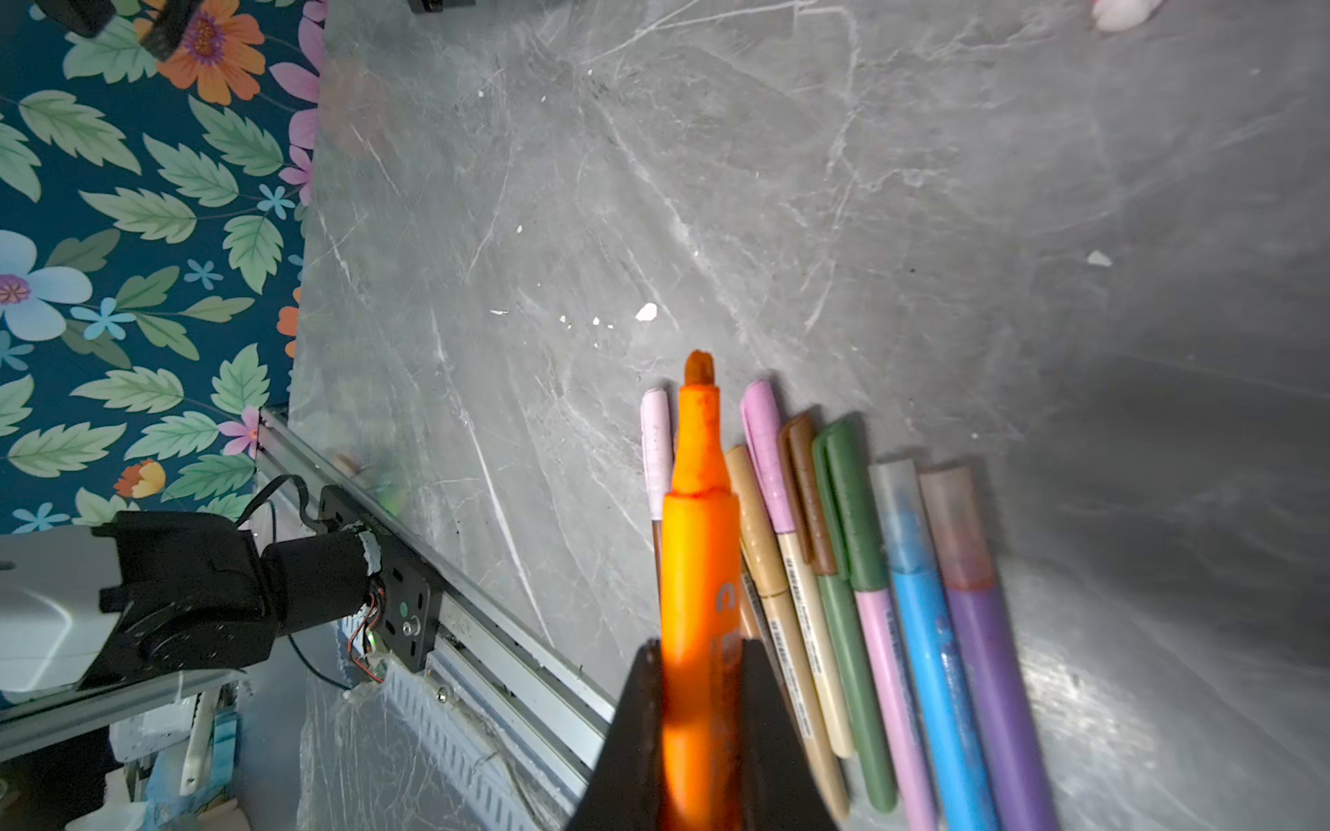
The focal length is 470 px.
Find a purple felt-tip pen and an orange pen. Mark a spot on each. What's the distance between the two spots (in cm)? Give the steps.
Purple felt-tip pen: at (981, 624), depth ≈ 14.9 cm
Orange pen: at (699, 558), depth ≈ 8.0 cm
Offset across the image ≈ 10.0 cm
Depth offset = 14.9 - 8.0 = 6.9 cm
Total distance = √(offset across the image² + depth offset²) = √(10.0² + 6.9²) = 12.1 cm
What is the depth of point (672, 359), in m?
0.23
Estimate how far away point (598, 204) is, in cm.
25.9
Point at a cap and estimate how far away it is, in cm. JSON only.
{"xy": [949, 486], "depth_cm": 15.7}
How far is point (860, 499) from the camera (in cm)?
17.2
